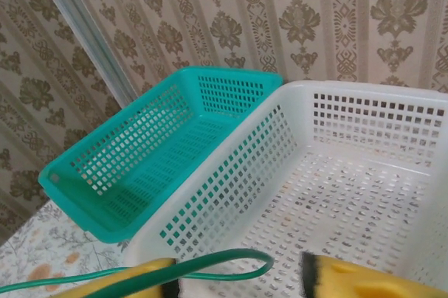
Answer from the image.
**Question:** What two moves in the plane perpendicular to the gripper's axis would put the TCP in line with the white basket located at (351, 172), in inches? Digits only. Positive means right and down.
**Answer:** [6.4, 4.6]

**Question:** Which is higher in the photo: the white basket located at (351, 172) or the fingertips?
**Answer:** the white basket located at (351, 172)

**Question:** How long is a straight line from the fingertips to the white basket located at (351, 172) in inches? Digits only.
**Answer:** 14.0

